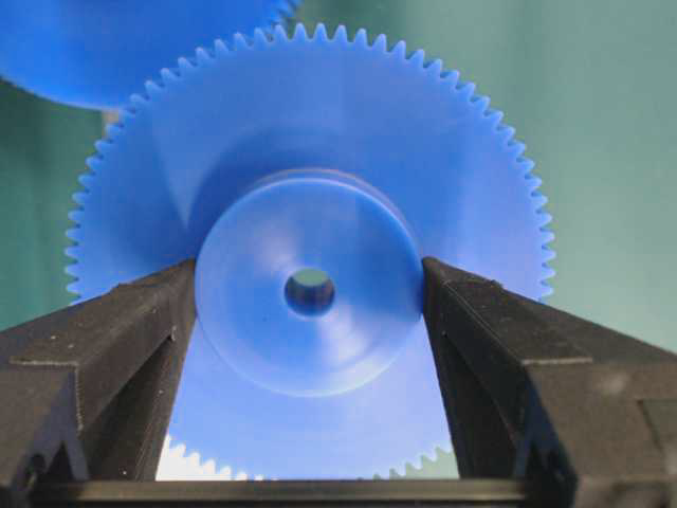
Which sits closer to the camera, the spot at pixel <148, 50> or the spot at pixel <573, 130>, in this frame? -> the spot at pixel <148, 50>
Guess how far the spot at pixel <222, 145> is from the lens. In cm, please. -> 16.5 cm
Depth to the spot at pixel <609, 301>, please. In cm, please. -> 29.7 cm
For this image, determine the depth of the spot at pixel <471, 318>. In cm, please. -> 12.4 cm
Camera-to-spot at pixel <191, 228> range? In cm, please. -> 17.1 cm
